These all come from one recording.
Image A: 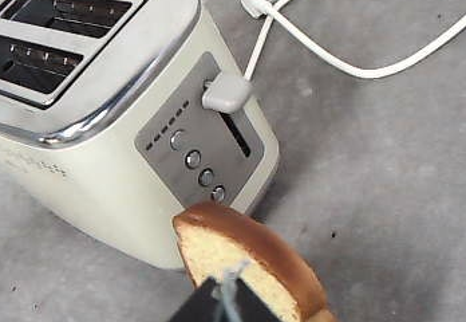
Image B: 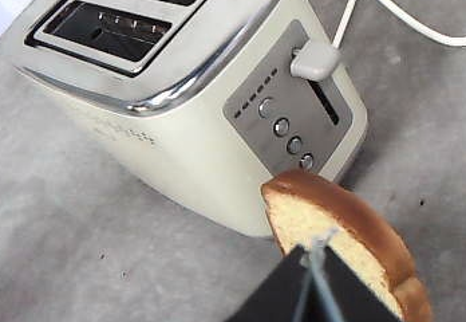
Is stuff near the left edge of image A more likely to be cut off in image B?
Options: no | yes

no

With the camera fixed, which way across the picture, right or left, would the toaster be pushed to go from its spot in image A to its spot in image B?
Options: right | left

right

